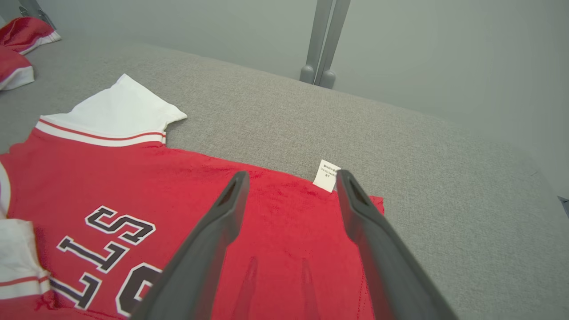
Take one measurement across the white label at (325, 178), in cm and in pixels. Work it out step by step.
Real size ≈ 3.1 cm
Endpoints: (322, 188), (331, 163)
Size in the image = √((331 − 322)² + (188 − 163)²) = 27 px
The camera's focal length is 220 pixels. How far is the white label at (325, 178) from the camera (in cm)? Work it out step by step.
Distance = focal length × real size / size in the image = 220 × 3.1 / 27 = 25.3 cm
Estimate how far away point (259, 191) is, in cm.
24.1
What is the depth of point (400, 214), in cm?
25.7
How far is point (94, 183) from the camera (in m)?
0.230
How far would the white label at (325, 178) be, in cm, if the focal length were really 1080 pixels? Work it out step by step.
Distance = focal length × real size / size in the image = 1080 × 3.1 / 27 = 124.0 cm
